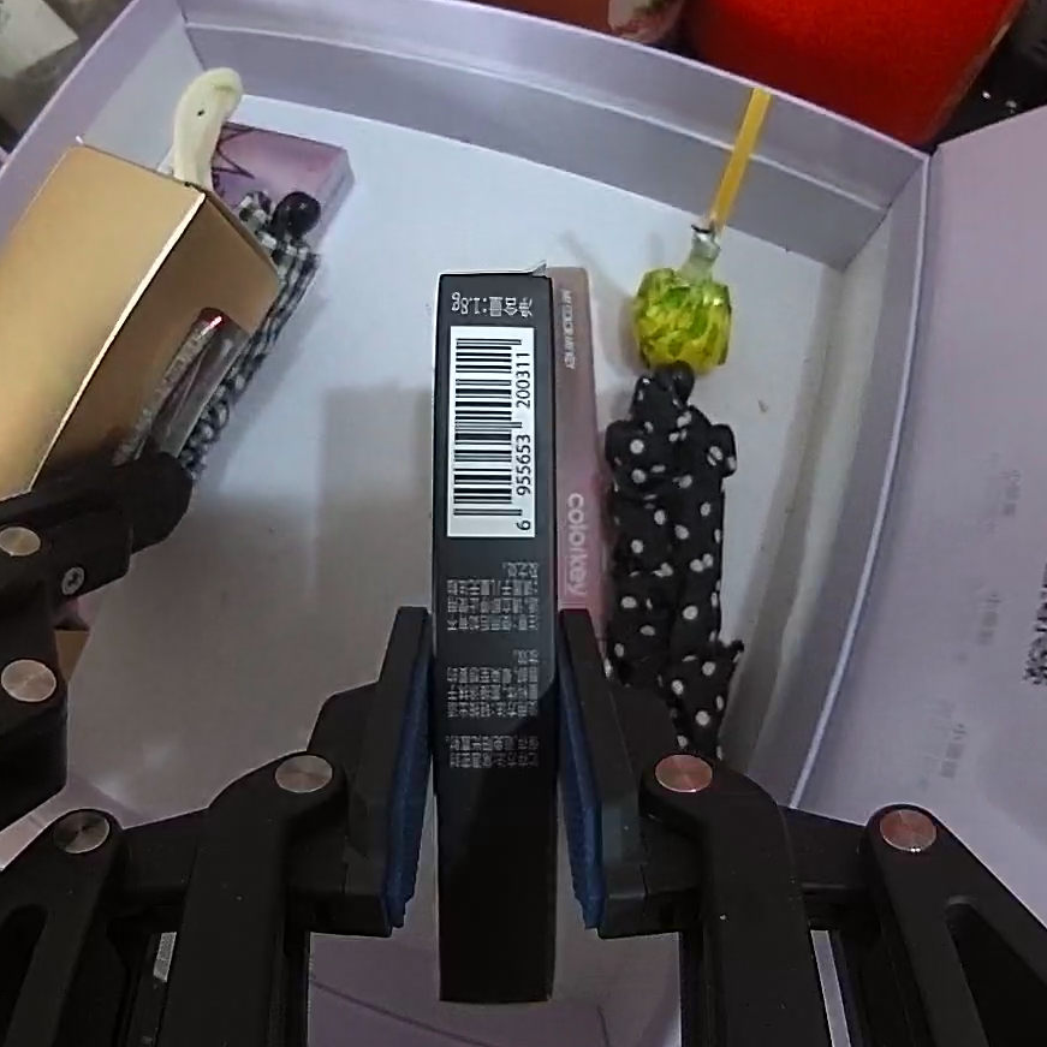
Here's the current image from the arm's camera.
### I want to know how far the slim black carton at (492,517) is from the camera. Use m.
Around 0.105 m

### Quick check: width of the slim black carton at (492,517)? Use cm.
Around 1.6 cm

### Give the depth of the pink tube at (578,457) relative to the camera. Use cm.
Around 16.9 cm

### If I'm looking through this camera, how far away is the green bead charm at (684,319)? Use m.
Around 0.165 m

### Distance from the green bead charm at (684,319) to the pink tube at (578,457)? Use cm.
Around 4.0 cm

